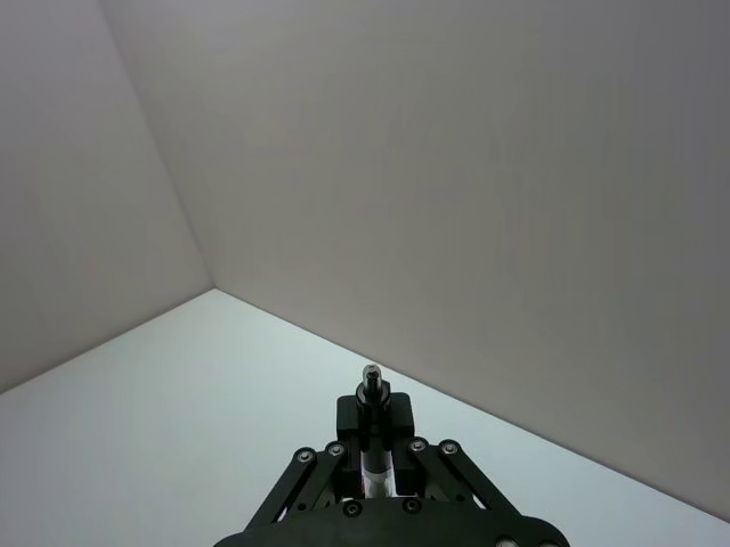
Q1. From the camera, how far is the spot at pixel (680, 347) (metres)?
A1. 0.298 m.

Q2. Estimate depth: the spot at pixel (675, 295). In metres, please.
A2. 0.285 m.

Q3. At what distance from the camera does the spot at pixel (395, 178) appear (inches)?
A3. 16.7 in.

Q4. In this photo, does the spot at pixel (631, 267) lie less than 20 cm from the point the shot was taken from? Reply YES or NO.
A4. NO.

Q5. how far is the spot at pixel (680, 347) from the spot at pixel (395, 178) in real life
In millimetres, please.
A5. 261 mm.

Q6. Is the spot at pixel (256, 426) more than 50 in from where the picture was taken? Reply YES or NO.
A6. NO.

